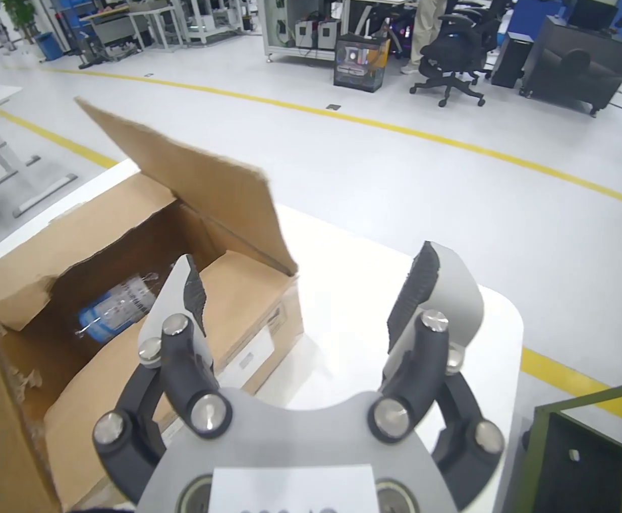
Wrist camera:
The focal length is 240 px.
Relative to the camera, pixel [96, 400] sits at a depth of 0.19 m.
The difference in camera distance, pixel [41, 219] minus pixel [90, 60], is -2.81 m.
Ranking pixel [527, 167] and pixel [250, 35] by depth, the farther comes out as pixel [250, 35].
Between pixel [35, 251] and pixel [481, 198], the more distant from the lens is pixel [481, 198].
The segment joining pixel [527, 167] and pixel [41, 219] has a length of 2.43 m.
